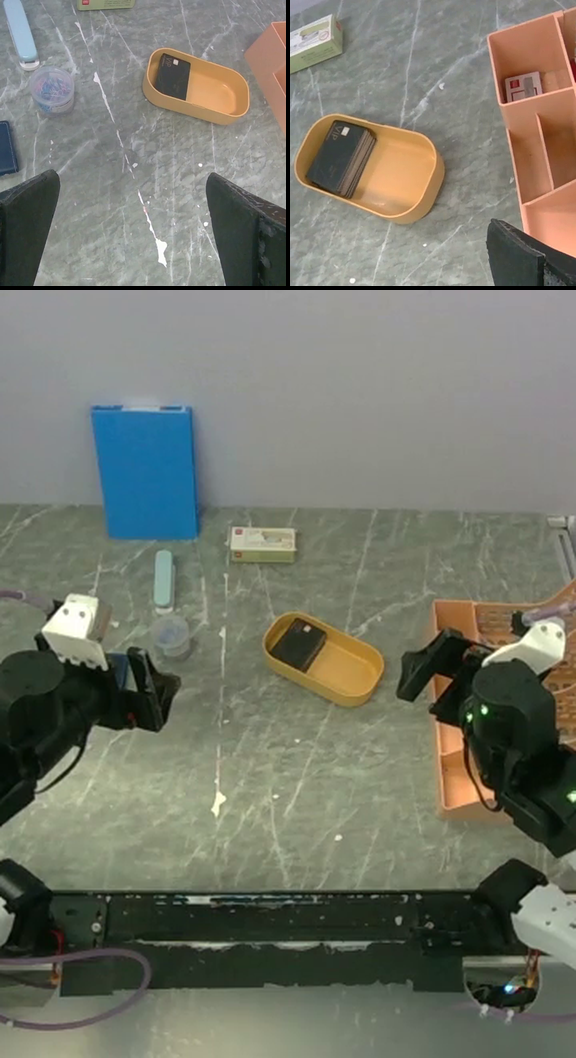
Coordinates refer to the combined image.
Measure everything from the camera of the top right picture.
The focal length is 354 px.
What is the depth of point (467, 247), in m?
0.38
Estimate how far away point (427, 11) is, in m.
0.51
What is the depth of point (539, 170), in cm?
34.4
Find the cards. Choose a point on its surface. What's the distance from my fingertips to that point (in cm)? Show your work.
Where the fingertips would meet: pixel (384, 229), depth ≈ 14.9 cm
Cards: pixel (342, 156), depth ≈ 43.9 cm
Ahead = object depth - fingertip depth = 43.9 - 14.9 = 29.0 cm
Right of the fingertips ≈ -6.3 cm
Down from the fingertips ≈ -5.5 cm
Straight-line distance = √(ahead² + right² + down²) = √(29.0² + (-6.3)² + (-5.5)²) = 30.2 cm
